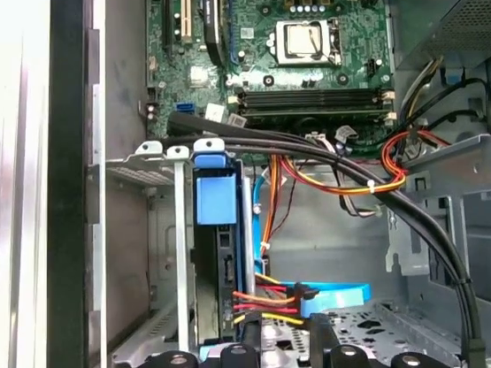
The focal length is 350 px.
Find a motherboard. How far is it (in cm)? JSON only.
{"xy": [277, 51], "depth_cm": 34.7}
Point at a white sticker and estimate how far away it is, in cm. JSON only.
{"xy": [247, 32], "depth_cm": 35.2}
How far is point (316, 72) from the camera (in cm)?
35.0
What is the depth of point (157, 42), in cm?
34.8
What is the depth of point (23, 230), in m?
0.346
